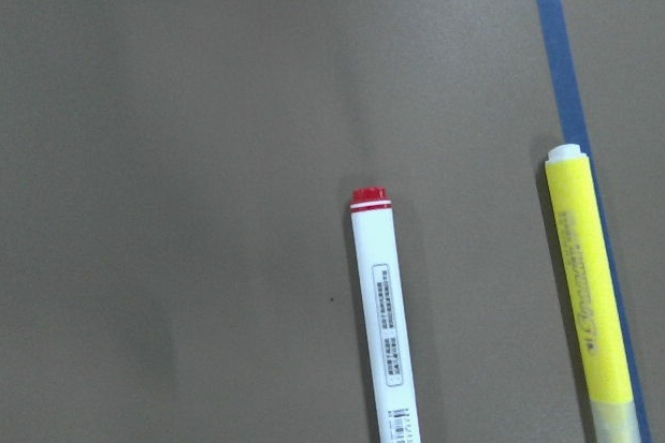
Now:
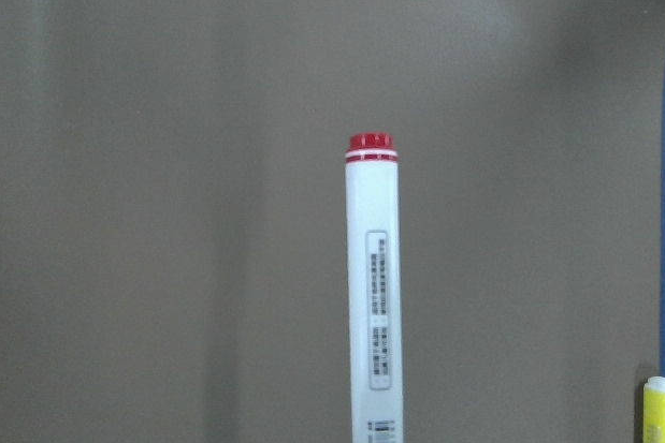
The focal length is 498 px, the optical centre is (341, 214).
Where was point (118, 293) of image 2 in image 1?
out of view
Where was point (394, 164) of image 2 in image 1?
moved
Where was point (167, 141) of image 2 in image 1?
out of view
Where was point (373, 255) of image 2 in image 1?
moved
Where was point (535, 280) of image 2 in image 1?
[365, 55]
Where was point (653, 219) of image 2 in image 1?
out of view
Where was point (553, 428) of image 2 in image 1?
[431, 249]
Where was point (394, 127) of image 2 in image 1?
out of view
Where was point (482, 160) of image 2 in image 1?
out of view
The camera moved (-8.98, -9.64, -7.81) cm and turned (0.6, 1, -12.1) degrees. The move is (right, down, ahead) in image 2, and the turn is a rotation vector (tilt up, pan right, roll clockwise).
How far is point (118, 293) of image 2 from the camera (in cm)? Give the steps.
Same point in image 1: out of view, so can't triangulate
Estimated depth ≈ 26.8 cm
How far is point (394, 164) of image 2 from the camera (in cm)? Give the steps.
Same point in image 1: it moved, so can't triangulate
Estimated depth ≈ 13.4 cm
